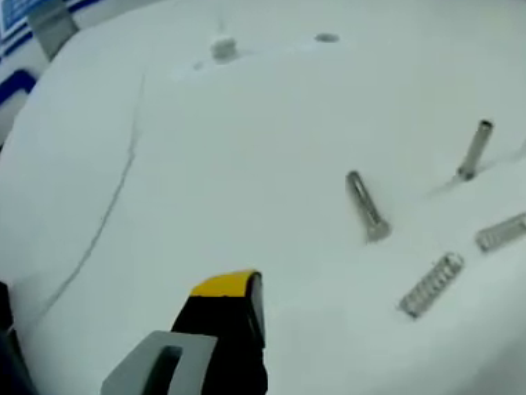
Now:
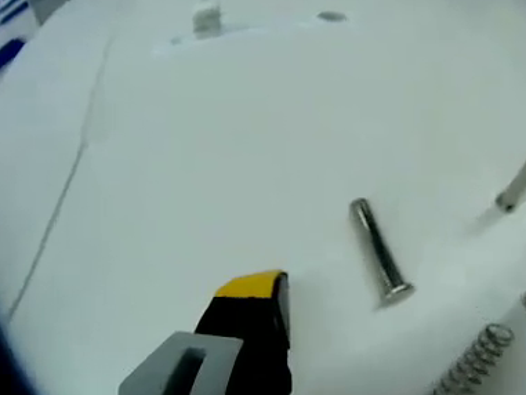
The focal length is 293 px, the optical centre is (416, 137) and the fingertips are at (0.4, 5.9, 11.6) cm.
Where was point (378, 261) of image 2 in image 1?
[366, 209]
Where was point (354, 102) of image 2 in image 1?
[350, 106]
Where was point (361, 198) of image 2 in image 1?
[353, 171]
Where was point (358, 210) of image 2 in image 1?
[354, 180]
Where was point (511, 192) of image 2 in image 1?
[468, 163]
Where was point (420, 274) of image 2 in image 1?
[396, 219]
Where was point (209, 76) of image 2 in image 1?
[232, 94]
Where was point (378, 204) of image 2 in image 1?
[366, 174]
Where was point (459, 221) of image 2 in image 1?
[428, 185]
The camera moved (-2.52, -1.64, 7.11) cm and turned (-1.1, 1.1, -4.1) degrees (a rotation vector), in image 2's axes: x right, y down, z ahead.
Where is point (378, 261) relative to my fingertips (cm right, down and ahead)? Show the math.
Same point in image 1: (366, 209)
Lens distortion: too large to triangulate
Depth by eye ≈ 13.4 cm
Right of the camera ≈ -1.8 cm
Down from the camera ≈ 6.1 cm
Offset = (right, down, depth) - fingertips = (-1.8, 6.1, 13.4) - (0.4, 5.9, 11.6) = (-2.2, 0.2, 1.8) cm
Is that point where the fingertips would close? no
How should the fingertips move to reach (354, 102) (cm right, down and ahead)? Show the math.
Same point in image 1: (350, 106)
Lens distortion: small
With the camera's turn undone = (350, 106) rotated by (1.1, -1.1, 4.1) degrees = (347, 95)
Shift in x = 347 - 354 = -7 px, too small to triangulate
Depth by eye ≈ 23.9 cm
Right of the camera = (x - centre x) × depth / focal length = (354 - 416) × 23.9 / 293 = -5.1 cm
Down from the camera = (y - centre y) × depth / focal length = (102 - 137) × 23.9 / 293 = -2.9 cm
Offset = (right, down, depth) - fingertips = (-5.1, -2.9, 23.9) - (0.4, 5.9, 11.6) = (-5.5, -8.8, 12.3) cm
Is that point where the fingertips would close? no
